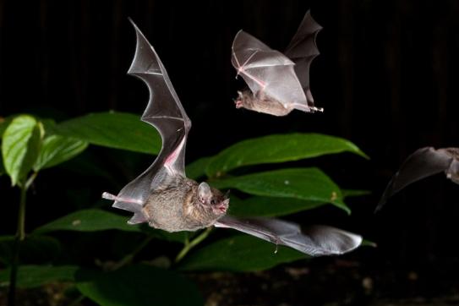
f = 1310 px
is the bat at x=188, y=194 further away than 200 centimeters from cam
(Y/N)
N
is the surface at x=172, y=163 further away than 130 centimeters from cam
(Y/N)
N
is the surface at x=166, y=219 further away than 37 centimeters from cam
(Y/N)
Y
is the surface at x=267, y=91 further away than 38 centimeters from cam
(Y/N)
Y
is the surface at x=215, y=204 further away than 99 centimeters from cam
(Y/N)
N
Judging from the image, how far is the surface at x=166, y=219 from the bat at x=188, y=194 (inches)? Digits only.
0.8
